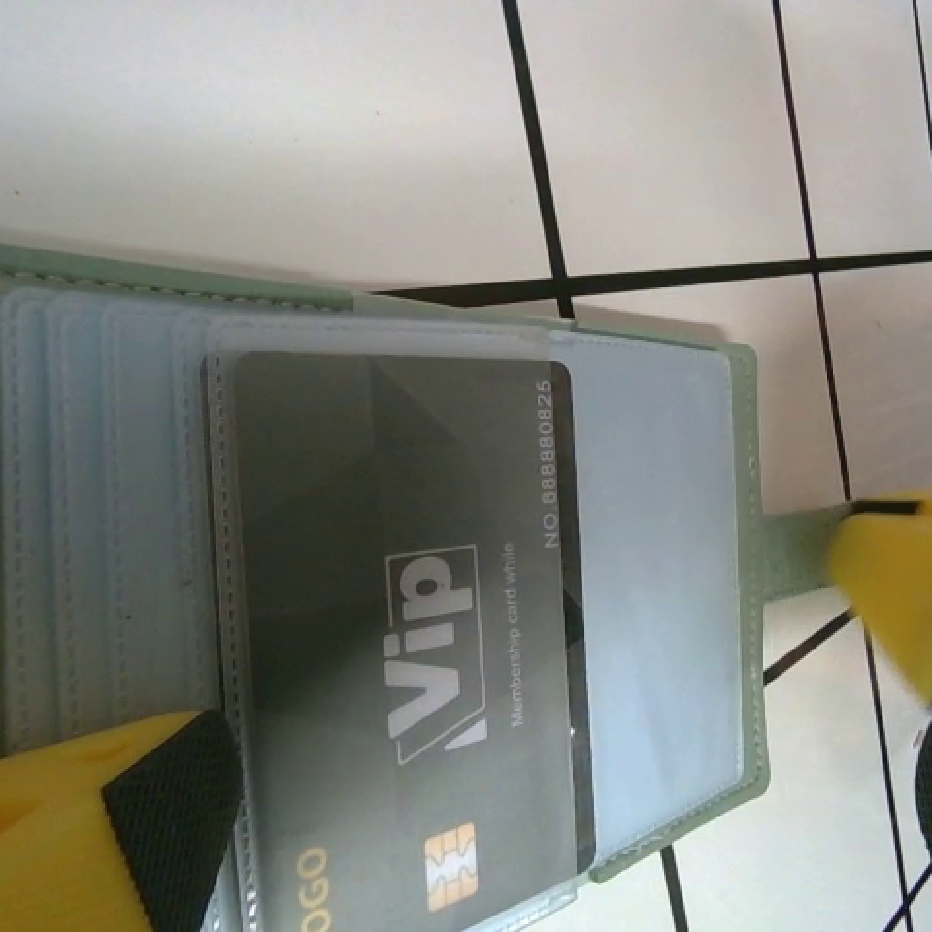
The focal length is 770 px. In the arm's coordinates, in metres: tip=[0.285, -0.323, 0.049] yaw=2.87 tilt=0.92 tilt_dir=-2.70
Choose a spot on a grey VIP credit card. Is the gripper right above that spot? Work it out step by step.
Grey VIP credit card: at (420, 729)
Going straight down, the gripper lands at: (431, 709)
Gap right in the image ≈ -0.001 m
Gap up in the image ≈ -0.002 m
Image right, in the arm's axes = (cos(yaw), sin(yaw)) = (cos(2.87), sin(2.87)) = (-0.963, 0.268)
Image up, in the arm's axes = (-sin(yaw), cos(yaw)) = (-0.268, -0.963)
Move = gap right · image right + gap up · image up = -0.001 · (-0.963, 0.268) + (-0.002) · (-0.268, -0.963) = (0.001, 0.002) m
Goal = tip + move = (0.285, -0.323) + (0.001, 0.002) = (0.286, -0.321) m
Distance to move = √(0.001² + 0.002²) = 0.002 m
Lined up (within 0.02 m)? 0.002 < 0.02, so yes
